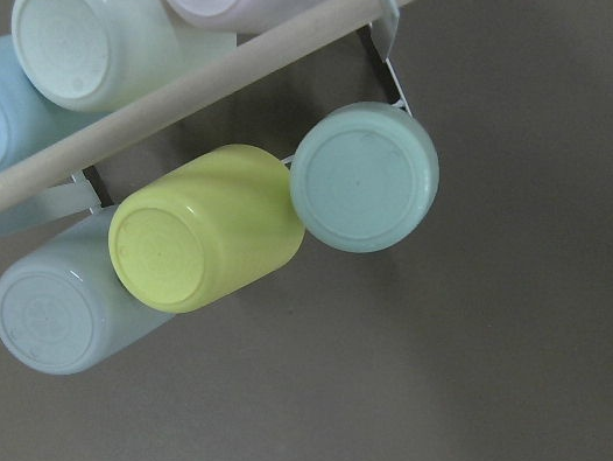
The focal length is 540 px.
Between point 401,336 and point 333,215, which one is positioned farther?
point 401,336

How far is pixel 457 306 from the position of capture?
0.385 metres

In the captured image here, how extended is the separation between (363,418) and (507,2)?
12.06 inches

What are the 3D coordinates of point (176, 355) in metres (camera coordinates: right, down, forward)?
(-0.099, 0.095, 0.415)

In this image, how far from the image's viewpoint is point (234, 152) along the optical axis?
0.288m

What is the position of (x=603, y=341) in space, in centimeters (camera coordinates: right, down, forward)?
(21.0, 7.8, 37.9)

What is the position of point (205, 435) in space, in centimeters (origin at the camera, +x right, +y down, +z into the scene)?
(-7.9, 16.1, 42.5)

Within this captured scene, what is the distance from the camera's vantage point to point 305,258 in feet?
1.276

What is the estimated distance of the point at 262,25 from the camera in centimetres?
22.9

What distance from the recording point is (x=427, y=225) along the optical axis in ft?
1.233

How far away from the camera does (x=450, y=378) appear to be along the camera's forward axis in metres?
0.396

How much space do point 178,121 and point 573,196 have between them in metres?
0.275

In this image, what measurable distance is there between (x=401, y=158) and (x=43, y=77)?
0.153 m

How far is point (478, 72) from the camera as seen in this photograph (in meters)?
0.354

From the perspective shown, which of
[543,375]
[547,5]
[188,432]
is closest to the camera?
[547,5]

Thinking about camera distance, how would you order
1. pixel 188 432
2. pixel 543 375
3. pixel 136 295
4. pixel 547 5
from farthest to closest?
pixel 188 432 → pixel 543 375 → pixel 547 5 → pixel 136 295

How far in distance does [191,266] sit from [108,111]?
0.258 feet

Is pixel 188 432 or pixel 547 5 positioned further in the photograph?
pixel 188 432

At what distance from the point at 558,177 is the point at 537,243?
46 mm

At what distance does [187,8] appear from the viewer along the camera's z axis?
0.222 meters

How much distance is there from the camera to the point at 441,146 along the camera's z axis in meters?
0.365

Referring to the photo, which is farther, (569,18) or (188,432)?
(188,432)

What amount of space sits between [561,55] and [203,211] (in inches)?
10.26
